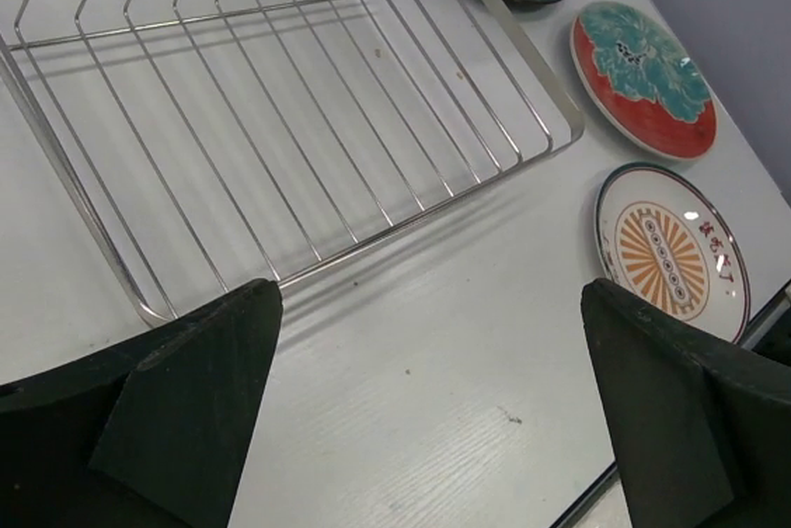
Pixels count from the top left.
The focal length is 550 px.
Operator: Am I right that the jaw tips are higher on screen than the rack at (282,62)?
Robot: No
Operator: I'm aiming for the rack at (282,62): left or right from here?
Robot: Left
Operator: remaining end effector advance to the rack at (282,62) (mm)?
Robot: Approximately 285 mm
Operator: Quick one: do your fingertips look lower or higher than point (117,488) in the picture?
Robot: Higher
